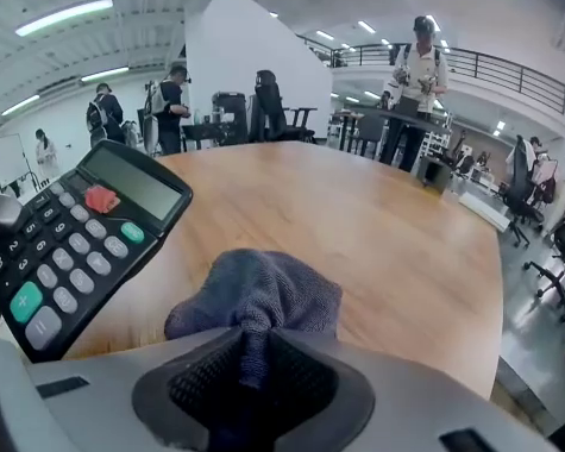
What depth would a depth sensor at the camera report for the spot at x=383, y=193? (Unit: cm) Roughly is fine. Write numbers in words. Thirty-nine centimetres.
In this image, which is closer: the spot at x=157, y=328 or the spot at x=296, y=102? The spot at x=157, y=328.
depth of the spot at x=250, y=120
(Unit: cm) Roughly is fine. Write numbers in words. Three hundred thirty-three centimetres.
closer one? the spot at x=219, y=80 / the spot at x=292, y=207 The spot at x=292, y=207.
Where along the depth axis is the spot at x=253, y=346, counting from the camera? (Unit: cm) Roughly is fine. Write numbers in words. Nine centimetres.
